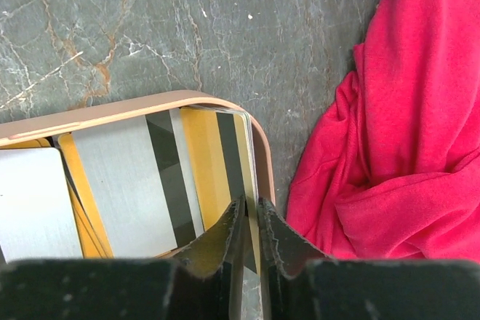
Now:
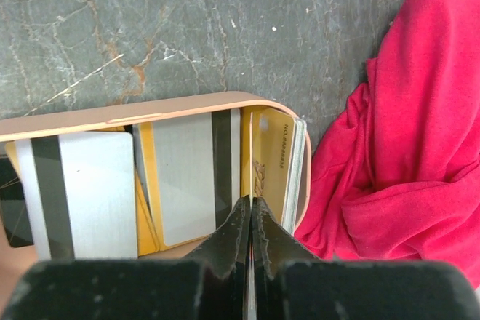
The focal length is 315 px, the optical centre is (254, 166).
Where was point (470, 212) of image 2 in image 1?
[476, 204]
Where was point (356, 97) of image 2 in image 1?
[344, 87]
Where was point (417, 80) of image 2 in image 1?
[409, 63]
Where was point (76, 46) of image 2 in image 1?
[28, 45]
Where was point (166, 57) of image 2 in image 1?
[131, 52]
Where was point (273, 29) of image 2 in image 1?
[249, 17]
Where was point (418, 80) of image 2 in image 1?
[410, 63]
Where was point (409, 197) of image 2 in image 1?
[408, 191]
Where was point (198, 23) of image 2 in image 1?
[165, 14]
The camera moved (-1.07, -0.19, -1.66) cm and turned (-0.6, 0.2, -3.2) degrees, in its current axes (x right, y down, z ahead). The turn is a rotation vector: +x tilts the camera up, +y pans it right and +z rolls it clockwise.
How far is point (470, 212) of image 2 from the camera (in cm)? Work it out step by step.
Match in image 1: (476, 204)
Lens distortion: small
Without the rotation = (476, 204) rotated by (0.6, -0.2, 3.2) degrees = (472, 213)
Parallax in x = 472 − 470 = 2 px, too small to triangulate
Estimated depth ≈ 18.6 cm
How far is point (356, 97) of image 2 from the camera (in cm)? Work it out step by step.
Match in image 1: (344, 87)
Lens distortion: small
Without the rotation = (344, 87) rotated by (0.6, -0.2, 3.2) degrees = (347, 89)
Parallax in x = 347 − 356 = -9 px, too small to triangulate
Estimated depth ≈ 23.4 cm
